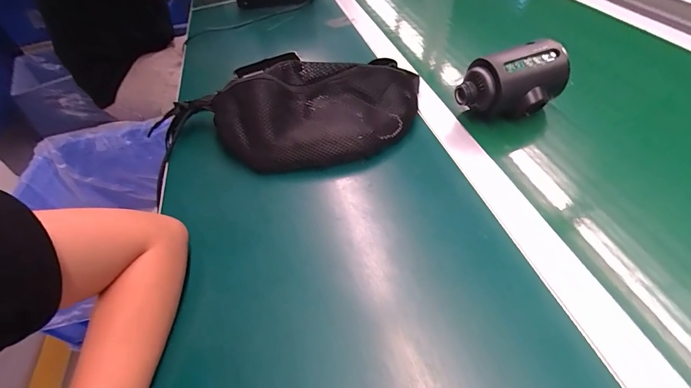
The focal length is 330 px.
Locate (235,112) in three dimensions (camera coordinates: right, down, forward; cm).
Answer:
(-13.7, -10.1, 40.4)

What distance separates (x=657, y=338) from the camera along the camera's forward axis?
24.6 centimetres

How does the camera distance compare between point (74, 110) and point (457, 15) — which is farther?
point (74, 110)

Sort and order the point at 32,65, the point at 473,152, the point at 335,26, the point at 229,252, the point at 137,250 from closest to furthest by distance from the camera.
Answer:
the point at 137,250
the point at 229,252
the point at 473,152
the point at 335,26
the point at 32,65

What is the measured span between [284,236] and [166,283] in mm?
113

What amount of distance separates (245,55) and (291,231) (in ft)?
1.890

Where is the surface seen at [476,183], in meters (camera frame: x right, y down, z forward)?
(0.197, -0.015, 0.489)

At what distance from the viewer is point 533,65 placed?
0.388 meters

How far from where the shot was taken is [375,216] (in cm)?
35.5

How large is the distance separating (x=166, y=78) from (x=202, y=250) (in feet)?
2.441

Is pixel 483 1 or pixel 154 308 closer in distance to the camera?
pixel 154 308

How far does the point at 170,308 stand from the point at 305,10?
68.3cm

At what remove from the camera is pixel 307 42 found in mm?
720

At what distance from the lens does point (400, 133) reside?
0.410 m

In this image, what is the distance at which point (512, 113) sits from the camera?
0.409 metres

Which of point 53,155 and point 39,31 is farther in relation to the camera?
point 39,31

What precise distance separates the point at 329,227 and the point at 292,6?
61.1 centimetres

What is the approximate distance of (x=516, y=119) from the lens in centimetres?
41.5

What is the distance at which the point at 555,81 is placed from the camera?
0.395 m

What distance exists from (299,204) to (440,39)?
51.29 inches

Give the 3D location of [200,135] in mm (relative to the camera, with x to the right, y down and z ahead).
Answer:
(-209, -83, 467)

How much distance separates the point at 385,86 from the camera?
0.408 meters

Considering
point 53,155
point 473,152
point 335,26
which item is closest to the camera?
point 473,152
